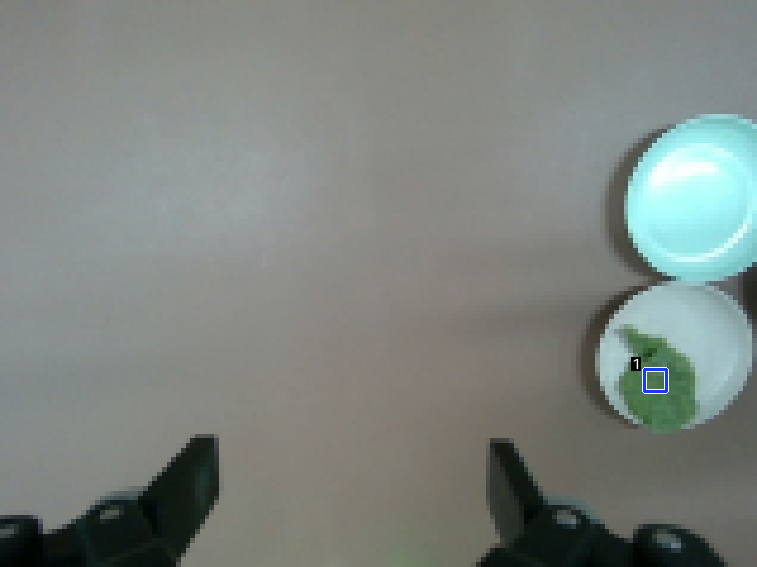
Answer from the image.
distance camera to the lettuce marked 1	0.59 metres
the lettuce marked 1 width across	0.10 metres
